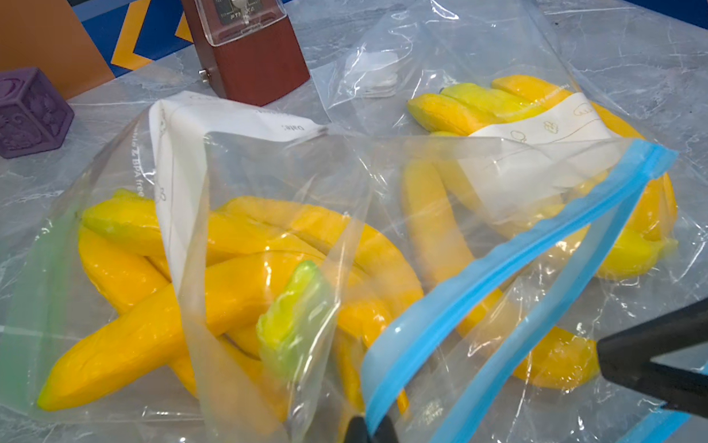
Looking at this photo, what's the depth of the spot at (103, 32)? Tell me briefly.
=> The camera sees the spot at (103, 32) at a depth of 46.4 centimeters.
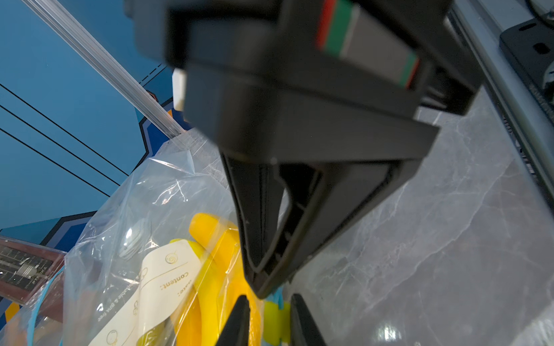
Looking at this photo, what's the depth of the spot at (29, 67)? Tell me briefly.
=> The camera sees the spot at (29, 67) at a depth of 49.2 centimeters.
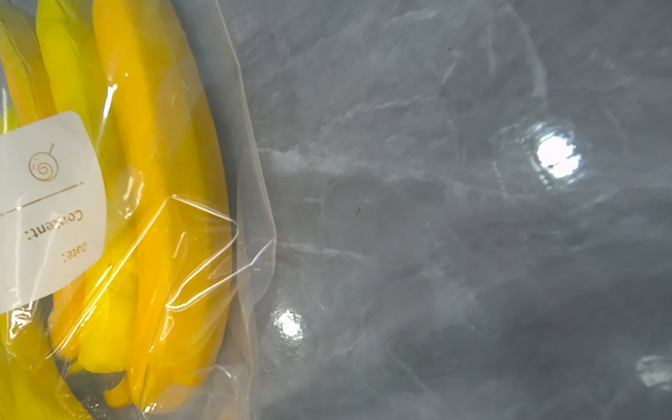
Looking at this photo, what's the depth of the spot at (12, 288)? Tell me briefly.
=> The camera sees the spot at (12, 288) at a depth of 14.4 centimeters.
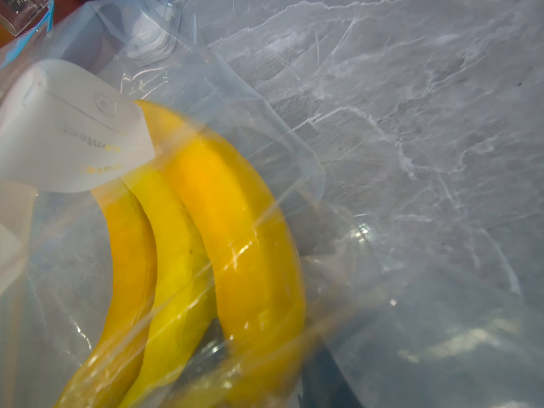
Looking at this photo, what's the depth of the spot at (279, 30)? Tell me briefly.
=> The camera sees the spot at (279, 30) at a depth of 18.8 centimeters.
